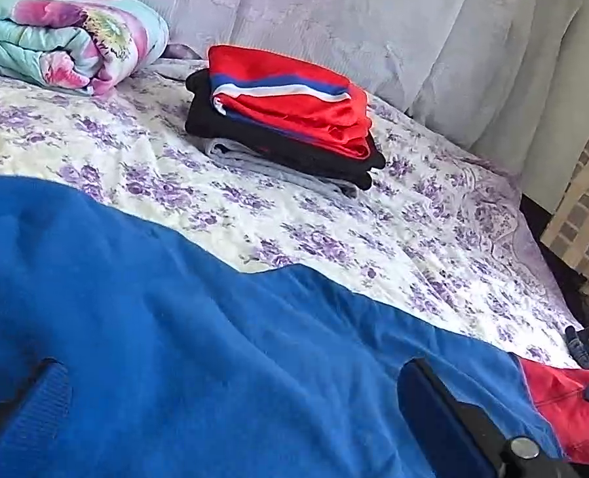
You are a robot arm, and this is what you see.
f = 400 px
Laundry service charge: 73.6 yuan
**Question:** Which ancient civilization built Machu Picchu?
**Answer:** Machu Picchu was built by the Inca.

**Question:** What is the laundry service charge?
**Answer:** 73.6 yuan

**Question:** I'd like to know the distance between the spot at pixel [509, 346] and the folded floral quilt near [21, 35].
**Answer:** 70.8cm

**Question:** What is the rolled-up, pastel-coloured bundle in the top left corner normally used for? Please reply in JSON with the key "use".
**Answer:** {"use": "keeping warm in bed"}

**Question:** Estimate the distance between the camera and the folded floral quilt near [21, 35].
**Answer:** 36.8cm

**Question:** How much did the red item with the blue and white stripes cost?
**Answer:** Can't tell from the photo

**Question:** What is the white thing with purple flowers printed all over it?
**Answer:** A floral bedsheet

